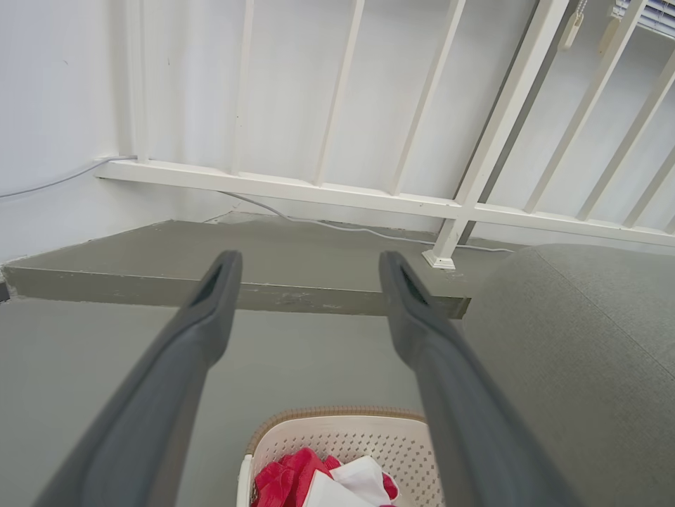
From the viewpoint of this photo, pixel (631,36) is 838 mm away.
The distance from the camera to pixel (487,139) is 831 mm.
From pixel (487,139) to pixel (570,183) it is 382 mm.
